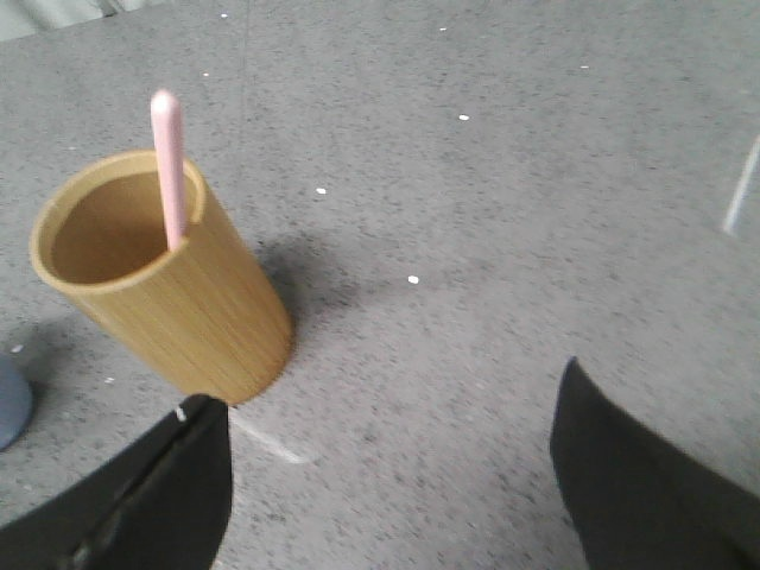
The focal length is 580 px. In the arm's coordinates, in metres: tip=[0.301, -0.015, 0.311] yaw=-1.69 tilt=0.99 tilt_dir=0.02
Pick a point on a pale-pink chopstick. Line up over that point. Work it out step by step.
Pale-pink chopstick: pixel (164, 106)
Going straight down, the gripper lands: below the image
Offset right in the image ≈ -0.068 m
Offset up in the image ≈ 0.109 m
Image right, in the arm's axes = (cos(yaw), sin(yaw)) = (cos(-1.69), sin(-1.69)) = (-0.119, -0.993)
Image up, in the arm's axes = (-sin(yaw), cos(yaw)) = (0.993, -0.119)
Move = offset right × image right + offset up × image up = -0.068 × (-0.119, -0.993) + 0.109 × (0.993, -0.119) = (0.116, 0.055) m
New position = tip + move = (0.301, -0.015) + (0.116, 0.055) = (0.417, 0.040) m
Distance to move = √(0.116² + 0.055²) = 0.128 m
Lined up before moving (within 0.02 m)? 0.128 ≥ 0.02, so no
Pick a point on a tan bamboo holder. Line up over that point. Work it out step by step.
Tan bamboo holder: pixel (196, 309)
Going straight down, the gripper lands: below the image
Offset right in the image ≈ -0.111 m
Offset up in the image ≈ 0.102 m
Image right, in the arm's axes = (cos(yaw), sin(yaw)) = (cos(-1.69), sin(-1.69)) = (-0.119, -0.993)
Image up, in the arm's axes = (-sin(yaw), cos(yaw)) = (0.993, -0.119)
Move = offset right × image right + offset up × image up = -0.111 × (-0.119, -0.993) + 0.102 × (0.993, -0.119) = (0.114, 0.098) m
New position = tip + move = (0.301, -0.015) + (0.114, 0.098) = (0.415, 0.083) m
Distance to move = √(0.114² + 0.098²) = 0.150 m
Lined up before moving (within 0.02 m)? 0.150 ≥ 0.02, so no
